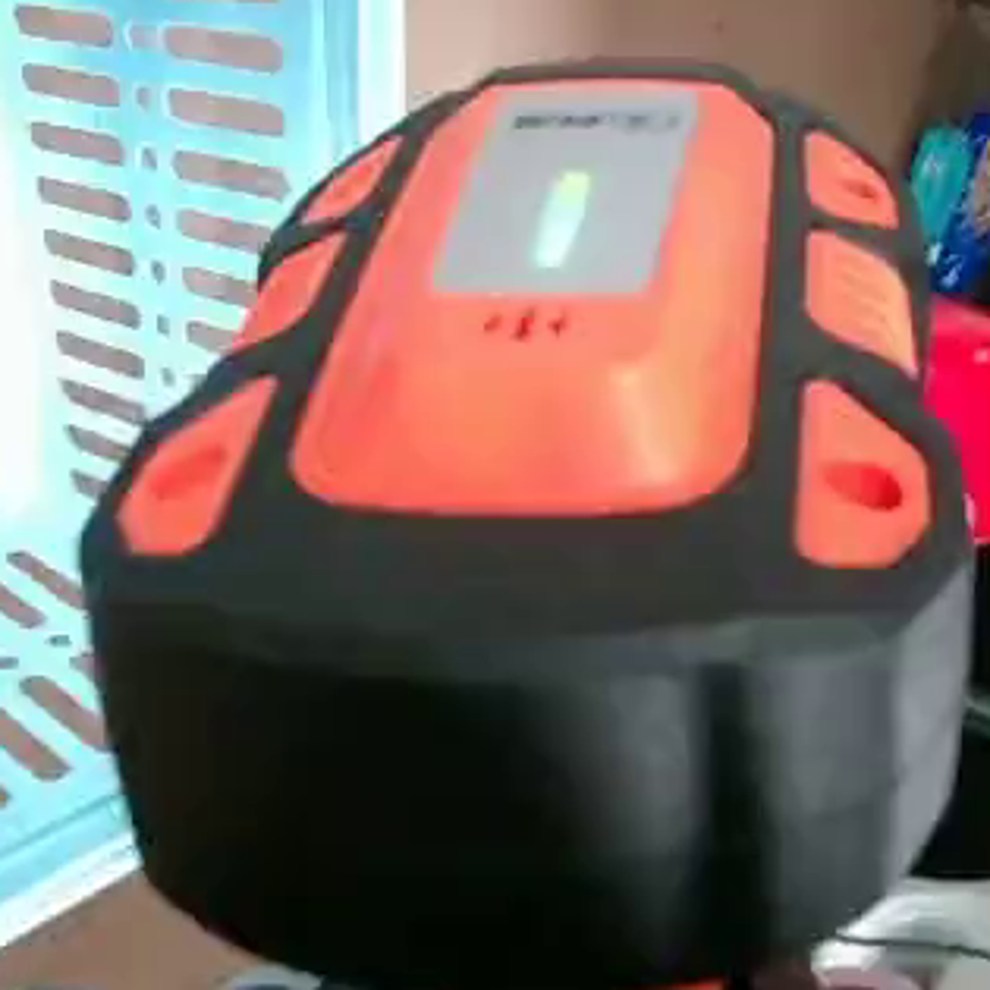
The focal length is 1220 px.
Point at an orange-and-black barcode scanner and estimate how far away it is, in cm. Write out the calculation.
Pixel: (529, 586)
Opposite edges: (92, 605), (955, 472)
Span in pixels = √((955 − 92)² + (605 − 472)²) = 873 px
Real span ≈ 5.6 cm
Distance from the camera = focal length × real span / span in pixels = 1220 × 5.6 / 873 = 7.8 cm
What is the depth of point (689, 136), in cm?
11.2
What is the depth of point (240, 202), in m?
0.387
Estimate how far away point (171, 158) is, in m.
0.395
